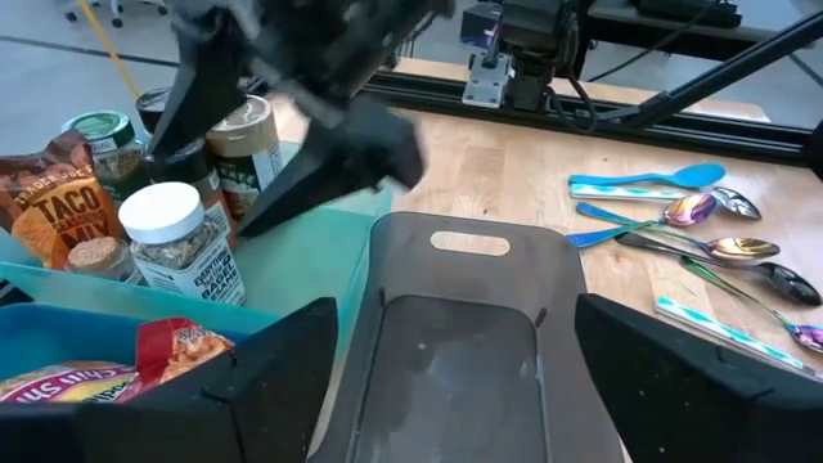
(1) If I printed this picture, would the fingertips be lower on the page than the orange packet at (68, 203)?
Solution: Yes.
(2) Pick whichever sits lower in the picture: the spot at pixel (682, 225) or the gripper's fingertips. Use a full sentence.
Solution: In the picture, the gripper's fingertips appear lower than the spot at pixel (682, 225).
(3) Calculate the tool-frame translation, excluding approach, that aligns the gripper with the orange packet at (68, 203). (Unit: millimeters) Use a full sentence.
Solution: The in-plane displacement from the gripper axis to the orange packet at (68, 203) amounts to 251 millimetres left and 21 millimetres down.
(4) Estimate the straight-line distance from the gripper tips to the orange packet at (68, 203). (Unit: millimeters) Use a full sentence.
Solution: The distance from the fingertips to the orange packet at (68, 203) is 310 millimetres.
